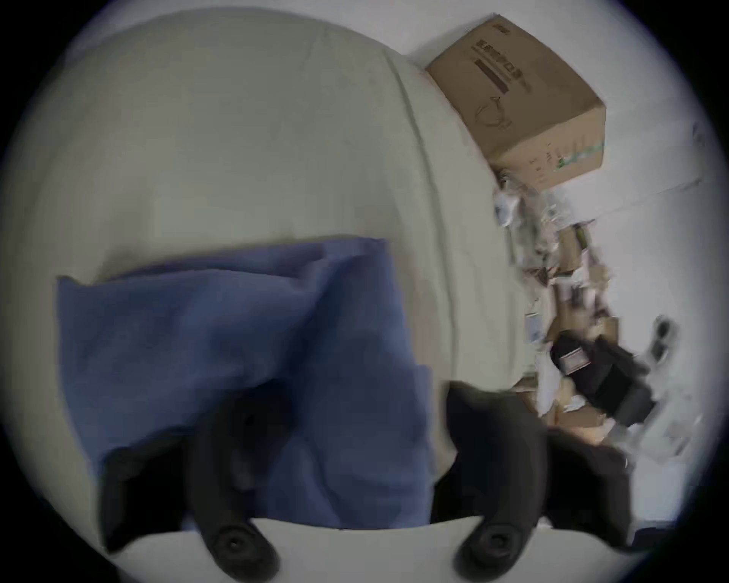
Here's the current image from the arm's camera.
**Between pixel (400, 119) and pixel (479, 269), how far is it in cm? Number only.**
26.9

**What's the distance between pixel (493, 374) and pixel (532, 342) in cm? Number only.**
29.0

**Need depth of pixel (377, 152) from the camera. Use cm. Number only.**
21.3

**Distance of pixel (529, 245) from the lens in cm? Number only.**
47.5

